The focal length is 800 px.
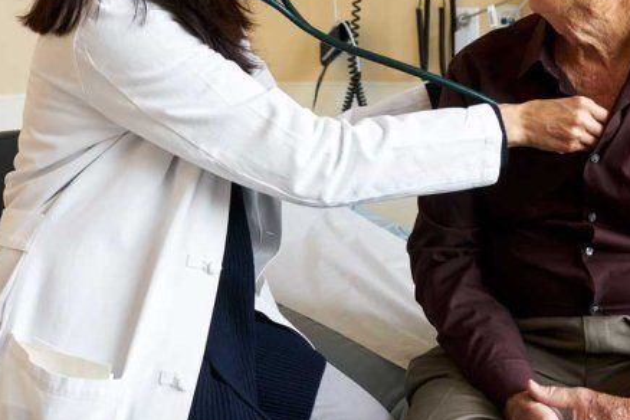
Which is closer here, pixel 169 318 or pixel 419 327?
pixel 169 318

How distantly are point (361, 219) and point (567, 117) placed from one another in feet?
3.13

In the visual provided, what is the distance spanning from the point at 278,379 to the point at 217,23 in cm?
52

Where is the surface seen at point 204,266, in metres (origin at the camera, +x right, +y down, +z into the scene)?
(-0.14, 0.07, 1.03)

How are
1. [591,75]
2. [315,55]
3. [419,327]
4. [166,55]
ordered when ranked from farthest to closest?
[315,55], [419,327], [591,75], [166,55]

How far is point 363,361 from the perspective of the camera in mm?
1508

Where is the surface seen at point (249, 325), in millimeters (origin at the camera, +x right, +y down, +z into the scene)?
(-88, 158, 1128)

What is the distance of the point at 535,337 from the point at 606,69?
0.43 meters

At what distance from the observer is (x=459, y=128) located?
101 centimetres

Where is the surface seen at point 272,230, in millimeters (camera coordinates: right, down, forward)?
(-62, 30, 1216)

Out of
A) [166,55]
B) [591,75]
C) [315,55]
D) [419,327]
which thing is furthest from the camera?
[315,55]

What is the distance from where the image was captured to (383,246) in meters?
1.82

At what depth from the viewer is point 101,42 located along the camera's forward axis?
965 millimetres

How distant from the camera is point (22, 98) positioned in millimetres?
2093

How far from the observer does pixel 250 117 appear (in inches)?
38.0

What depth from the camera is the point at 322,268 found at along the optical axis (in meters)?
1.80

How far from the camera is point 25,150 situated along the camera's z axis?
111cm

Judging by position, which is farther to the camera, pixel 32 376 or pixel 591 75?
pixel 591 75

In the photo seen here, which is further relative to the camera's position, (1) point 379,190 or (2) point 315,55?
(2) point 315,55

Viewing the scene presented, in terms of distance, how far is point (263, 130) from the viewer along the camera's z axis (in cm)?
97

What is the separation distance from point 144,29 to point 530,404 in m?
0.67

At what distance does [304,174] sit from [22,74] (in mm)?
1375

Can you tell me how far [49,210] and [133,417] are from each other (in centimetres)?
29
